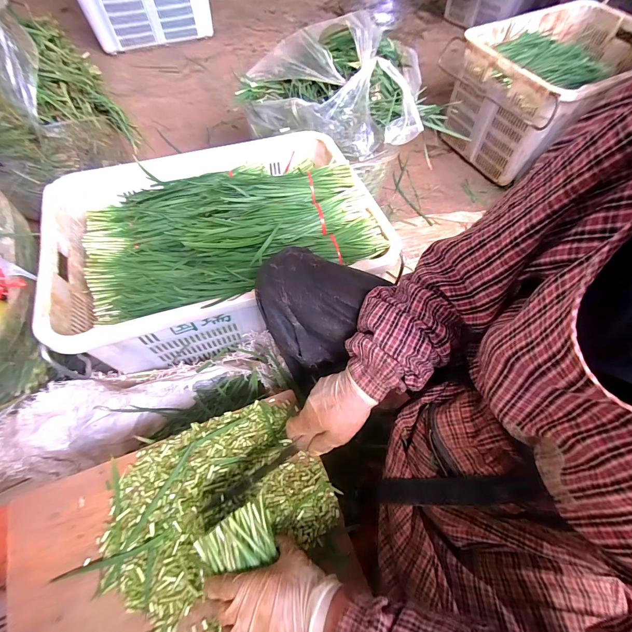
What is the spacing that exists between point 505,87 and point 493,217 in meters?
0.96

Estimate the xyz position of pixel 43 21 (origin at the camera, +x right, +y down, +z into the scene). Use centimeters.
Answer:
(-62.3, -67.3, 70.9)

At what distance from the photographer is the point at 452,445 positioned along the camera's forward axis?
373mm

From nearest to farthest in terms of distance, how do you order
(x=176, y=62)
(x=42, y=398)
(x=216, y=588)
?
(x=216, y=588)
(x=42, y=398)
(x=176, y=62)

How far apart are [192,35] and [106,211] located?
4.135 feet

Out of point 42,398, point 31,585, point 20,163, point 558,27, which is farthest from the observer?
point 558,27

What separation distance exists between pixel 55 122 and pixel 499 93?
1199mm

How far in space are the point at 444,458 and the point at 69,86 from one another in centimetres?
106.9

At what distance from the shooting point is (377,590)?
2.115 ft

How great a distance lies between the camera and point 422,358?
0.35 meters

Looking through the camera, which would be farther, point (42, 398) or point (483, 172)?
point (483, 172)

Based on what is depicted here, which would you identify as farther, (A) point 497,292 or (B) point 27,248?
(B) point 27,248

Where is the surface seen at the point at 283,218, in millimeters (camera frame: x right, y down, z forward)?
(-64, -188, 600)

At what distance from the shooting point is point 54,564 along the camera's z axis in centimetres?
39.9

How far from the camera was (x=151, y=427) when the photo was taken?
0.69m

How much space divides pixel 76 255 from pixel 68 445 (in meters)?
0.37

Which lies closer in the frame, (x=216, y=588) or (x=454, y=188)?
(x=216, y=588)

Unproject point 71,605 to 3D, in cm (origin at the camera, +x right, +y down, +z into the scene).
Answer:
(-29.9, 35.4, 37.9)

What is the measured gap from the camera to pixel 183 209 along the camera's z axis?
0.67 meters

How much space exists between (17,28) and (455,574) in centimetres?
118.8

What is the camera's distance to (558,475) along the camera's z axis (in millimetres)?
251

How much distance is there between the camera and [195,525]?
420 mm

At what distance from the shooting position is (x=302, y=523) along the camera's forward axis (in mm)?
439
